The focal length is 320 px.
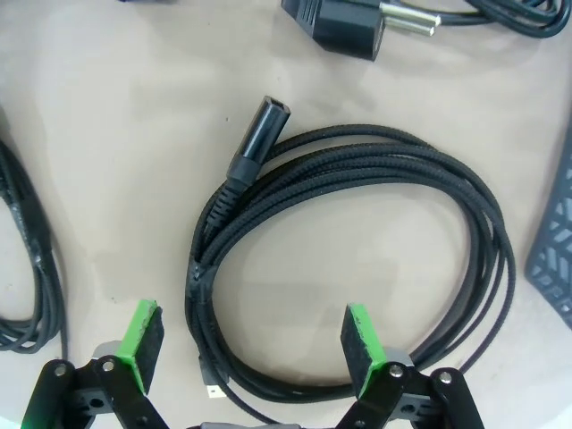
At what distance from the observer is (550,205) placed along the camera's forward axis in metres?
0.150

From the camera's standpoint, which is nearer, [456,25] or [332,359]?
[456,25]

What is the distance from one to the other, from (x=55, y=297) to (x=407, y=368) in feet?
0.544

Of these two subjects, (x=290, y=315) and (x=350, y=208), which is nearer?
(x=350, y=208)

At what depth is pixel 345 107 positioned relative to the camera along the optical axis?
0.125m

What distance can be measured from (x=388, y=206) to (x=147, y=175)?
0.108m

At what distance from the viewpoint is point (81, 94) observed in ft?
0.369

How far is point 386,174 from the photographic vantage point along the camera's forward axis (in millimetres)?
127

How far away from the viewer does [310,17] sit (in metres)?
0.090

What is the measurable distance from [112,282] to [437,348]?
0.192m

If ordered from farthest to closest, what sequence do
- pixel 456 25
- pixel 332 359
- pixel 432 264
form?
pixel 332 359
pixel 432 264
pixel 456 25

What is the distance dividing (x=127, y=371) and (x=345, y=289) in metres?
0.110

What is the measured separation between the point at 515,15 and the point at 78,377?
0.715 feet

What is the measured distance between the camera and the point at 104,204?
0.436 feet

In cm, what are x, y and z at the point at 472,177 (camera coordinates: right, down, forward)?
(8.5, -2.0, 13.0)

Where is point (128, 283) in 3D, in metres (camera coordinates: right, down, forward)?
(-0.081, 0.031, 0.150)

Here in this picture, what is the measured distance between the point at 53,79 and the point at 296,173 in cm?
11.8

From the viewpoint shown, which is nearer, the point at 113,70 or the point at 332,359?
the point at 113,70

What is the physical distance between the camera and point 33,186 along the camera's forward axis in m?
0.125

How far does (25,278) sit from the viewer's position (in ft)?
0.474

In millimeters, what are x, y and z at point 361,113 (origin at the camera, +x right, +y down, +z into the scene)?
(31, -45, 127)

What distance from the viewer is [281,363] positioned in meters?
0.179

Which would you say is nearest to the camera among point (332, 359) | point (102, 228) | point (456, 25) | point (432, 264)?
point (456, 25)
